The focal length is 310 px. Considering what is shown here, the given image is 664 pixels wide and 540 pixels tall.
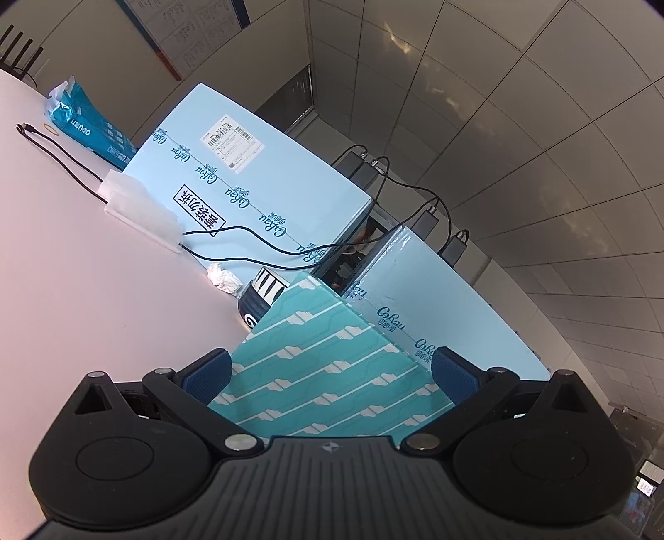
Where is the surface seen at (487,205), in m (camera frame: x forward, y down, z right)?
(3.142, -0.827, 1.767)

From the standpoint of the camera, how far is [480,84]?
69.78 inches

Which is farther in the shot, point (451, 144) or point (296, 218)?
point (451, 144)

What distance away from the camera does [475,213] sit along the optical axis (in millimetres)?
3512

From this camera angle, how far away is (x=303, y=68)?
3.030 meters

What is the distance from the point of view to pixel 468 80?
1.824 metres

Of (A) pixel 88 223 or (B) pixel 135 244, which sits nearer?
(A) pixel 88 223

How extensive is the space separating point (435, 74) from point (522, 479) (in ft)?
8.931

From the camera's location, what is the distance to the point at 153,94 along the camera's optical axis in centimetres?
170.6

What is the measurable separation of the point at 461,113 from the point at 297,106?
231.1 centimetres

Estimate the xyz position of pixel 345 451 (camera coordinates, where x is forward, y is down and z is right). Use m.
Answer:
(0.058, 0.036, 0.003)

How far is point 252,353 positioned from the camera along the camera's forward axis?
157 millimetres

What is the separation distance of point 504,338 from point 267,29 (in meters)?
2.918

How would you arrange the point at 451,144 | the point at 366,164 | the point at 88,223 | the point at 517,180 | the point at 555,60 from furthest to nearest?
the point at 451,144
the point at 517,180
the point at 555,60
the point at 366,164
the point at 88,223

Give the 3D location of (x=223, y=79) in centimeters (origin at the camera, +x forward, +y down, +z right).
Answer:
(221.2, -174.9, -95.0)

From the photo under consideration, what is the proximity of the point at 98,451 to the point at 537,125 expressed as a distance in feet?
8.244

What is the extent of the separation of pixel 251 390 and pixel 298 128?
4.635 metres

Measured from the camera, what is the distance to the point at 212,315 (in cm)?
35.8

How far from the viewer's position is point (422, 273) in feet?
1.667

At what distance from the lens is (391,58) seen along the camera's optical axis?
2170mm

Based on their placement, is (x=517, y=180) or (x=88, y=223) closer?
(x=88, y=223)

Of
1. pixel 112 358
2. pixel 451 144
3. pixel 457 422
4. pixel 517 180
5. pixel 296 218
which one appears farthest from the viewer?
pixel 451 144

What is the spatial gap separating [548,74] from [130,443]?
2.222m
